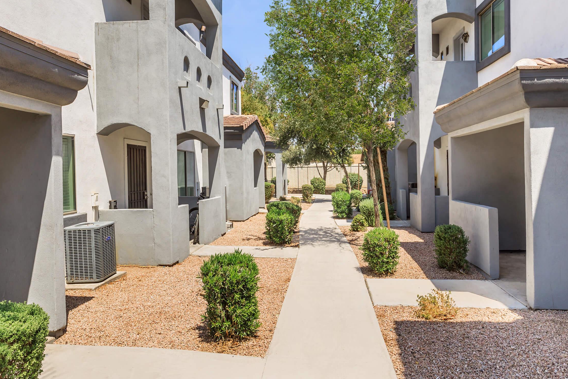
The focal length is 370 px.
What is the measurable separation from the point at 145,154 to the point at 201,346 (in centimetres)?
799

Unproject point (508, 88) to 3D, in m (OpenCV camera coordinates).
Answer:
(3.49, -1.57, 5.69)

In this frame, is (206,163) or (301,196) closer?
(206,163)

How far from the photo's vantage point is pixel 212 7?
11.4 m

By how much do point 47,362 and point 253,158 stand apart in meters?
15.0

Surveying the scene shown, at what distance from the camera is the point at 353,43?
987 cm

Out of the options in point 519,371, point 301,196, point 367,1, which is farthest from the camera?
point 301,196

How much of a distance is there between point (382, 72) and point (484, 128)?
11.5ft

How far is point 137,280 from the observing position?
7.61 meters

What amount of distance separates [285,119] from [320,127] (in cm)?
581

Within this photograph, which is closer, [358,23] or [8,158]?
[8,158]

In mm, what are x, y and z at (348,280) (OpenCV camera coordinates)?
(1268, 1798, 7316)

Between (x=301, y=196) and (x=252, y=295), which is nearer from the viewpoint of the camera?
(x=252, y=295)

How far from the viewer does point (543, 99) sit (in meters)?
5.42

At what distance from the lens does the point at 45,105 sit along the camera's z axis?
182 inches

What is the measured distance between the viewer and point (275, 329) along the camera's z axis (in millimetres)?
5076

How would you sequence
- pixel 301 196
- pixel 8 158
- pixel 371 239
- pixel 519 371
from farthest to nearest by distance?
pixel 301 196 → pixel 371 239 → pixel 8 158 → pixel 519 371

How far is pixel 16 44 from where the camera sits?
155 inches

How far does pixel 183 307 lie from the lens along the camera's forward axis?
6.03m

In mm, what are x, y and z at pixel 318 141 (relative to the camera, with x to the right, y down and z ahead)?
(1066, -1450, 11305)

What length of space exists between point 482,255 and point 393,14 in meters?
6.68

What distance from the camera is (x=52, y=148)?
4.75 meters

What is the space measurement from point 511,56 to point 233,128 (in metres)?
9.63
